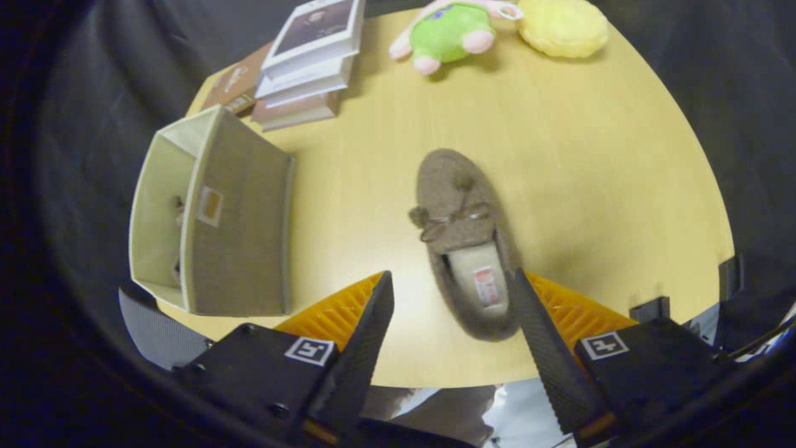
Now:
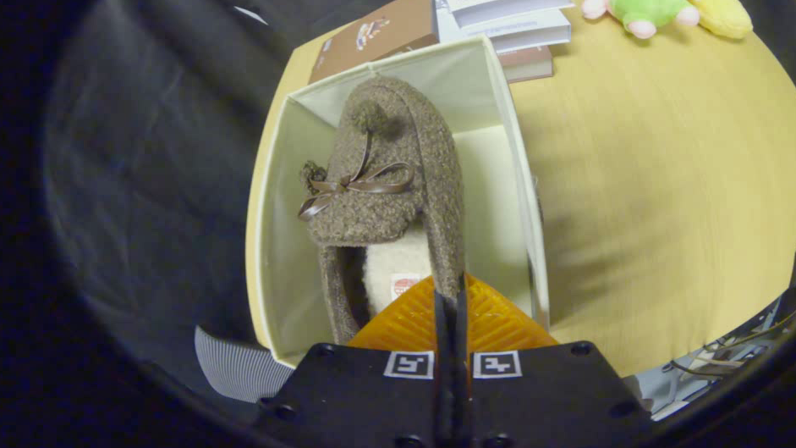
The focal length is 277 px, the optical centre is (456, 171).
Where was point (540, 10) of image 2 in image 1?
[327, 61]
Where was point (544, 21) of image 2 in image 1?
[323, 72]
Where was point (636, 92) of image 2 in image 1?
[398, 127]
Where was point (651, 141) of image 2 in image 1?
[390, 172]
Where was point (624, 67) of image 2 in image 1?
[401, 104]
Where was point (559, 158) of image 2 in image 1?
[311, 185]
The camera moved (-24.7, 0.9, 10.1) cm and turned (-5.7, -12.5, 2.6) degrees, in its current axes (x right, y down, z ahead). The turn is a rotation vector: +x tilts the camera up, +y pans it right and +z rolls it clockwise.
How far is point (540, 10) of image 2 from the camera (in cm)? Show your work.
Same point in image 1: (327, 61)
Lens distortion: too large to triangulate
Depth by eye: about 29.8 cm
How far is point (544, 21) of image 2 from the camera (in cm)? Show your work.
Same point in image 1: (323, 72)
Lens distortion: too large to triangulate
Depth by eye: about 29.1 cm
